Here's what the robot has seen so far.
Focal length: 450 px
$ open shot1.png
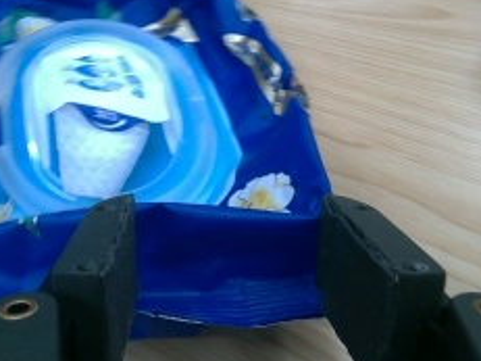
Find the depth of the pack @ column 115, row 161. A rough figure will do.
160 millimetres.
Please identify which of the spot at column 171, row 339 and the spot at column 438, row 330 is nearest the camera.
The spot at column 438, row 330.
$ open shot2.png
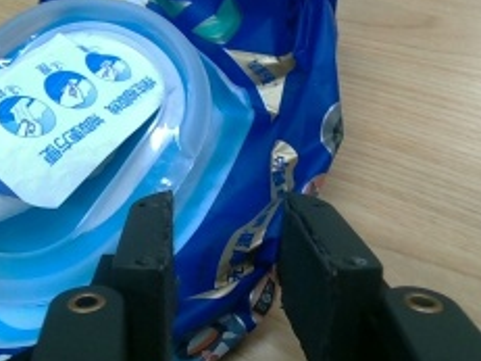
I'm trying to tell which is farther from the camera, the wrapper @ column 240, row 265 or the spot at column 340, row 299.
The wrapper @ column 240, row 265.
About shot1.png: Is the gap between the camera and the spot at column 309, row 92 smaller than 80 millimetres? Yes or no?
No.
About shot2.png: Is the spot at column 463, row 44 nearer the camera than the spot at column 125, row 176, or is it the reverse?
The spot at column 125, row 176.
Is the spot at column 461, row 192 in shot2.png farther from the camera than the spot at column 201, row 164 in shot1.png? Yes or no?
No.
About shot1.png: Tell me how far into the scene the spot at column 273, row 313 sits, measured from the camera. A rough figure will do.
102 millimetres.
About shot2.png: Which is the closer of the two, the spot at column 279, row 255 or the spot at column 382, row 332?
The spot at column 382, row 332.
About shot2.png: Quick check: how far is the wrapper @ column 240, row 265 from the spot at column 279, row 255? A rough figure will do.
9 millimetres.
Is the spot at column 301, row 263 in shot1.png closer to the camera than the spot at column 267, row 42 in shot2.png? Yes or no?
Yes.
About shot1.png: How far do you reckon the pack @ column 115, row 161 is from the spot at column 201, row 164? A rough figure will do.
31 millimetres.
